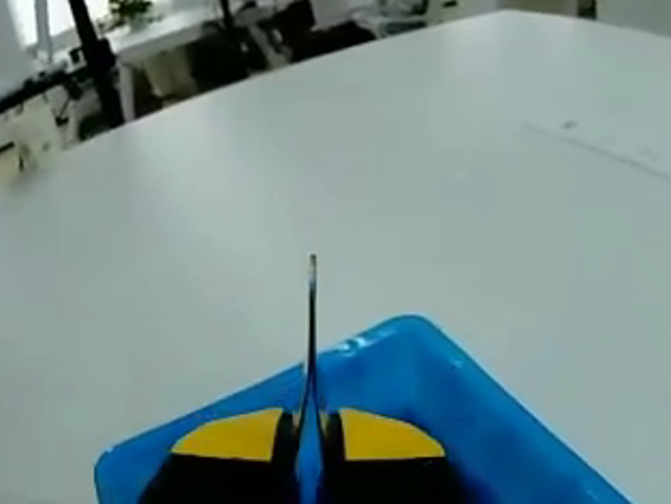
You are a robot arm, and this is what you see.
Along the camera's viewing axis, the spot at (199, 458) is 3 inches out.
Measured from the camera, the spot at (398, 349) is 6 inches away.
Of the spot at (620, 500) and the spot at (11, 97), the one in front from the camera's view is the spot at (620, 500).
